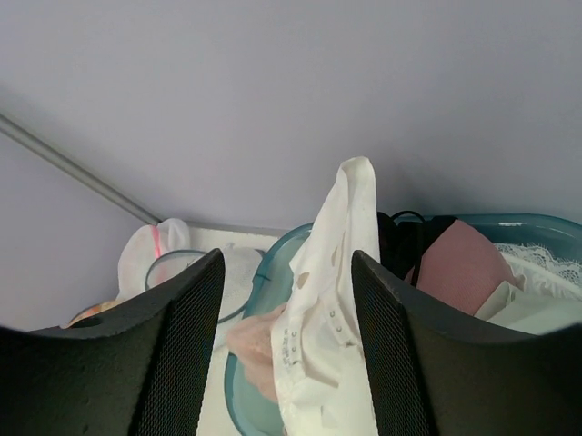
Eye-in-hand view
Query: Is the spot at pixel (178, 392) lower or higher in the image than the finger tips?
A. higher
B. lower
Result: B. lower
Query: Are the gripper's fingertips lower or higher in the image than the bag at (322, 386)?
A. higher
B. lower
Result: A. higher
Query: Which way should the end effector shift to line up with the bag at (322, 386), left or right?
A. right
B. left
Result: A. right
